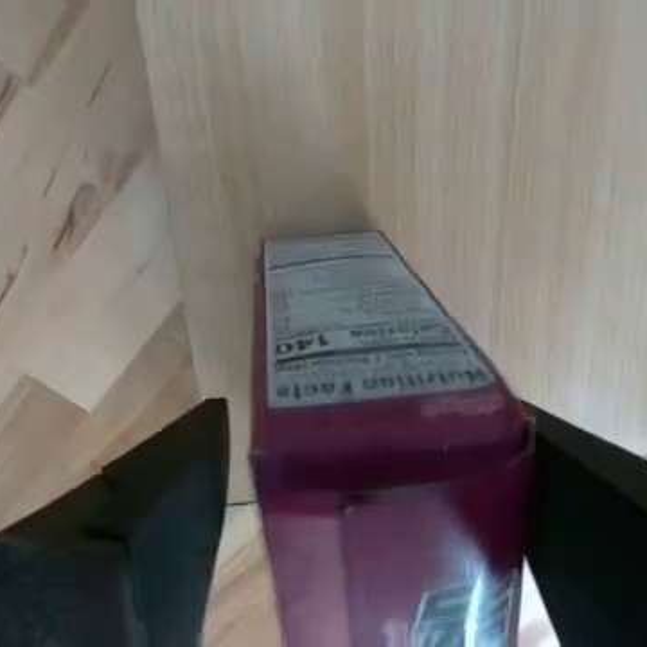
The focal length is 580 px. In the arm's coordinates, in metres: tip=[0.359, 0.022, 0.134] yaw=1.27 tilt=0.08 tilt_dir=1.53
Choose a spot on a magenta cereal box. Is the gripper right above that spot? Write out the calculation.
Magenta cereal box: pixel (387, 414)
Where the gripper would land: (373, 422)
Error right in the image: about -0.002 m
Error up in the image: about 0.014 m
Image right, in the arm's axes = (cos(yaw), sin(yaw)) = (cos(1.27), sin(1.27)) = (0.296, 0.955)
Image up, in the arm's axes = (-sin(yaw), cos(yaw)) = (-0.955, 0.296)
Move = error right * image right + error up * image up = -0.002 * (0.296, 0.955) + 0.014 * (-0.955, 0.296) = (-0.014, 0.002) m
Target = tip + move = (0.359, 0.022) + (-0.014, 0.002) = (0.345, 0.024) m
Distance to move = sqrt((-0.014)^2 + 0.002^2) = 0.014 m
Lined up (within 0.02 m)? 0.014 < 0.02, so yes
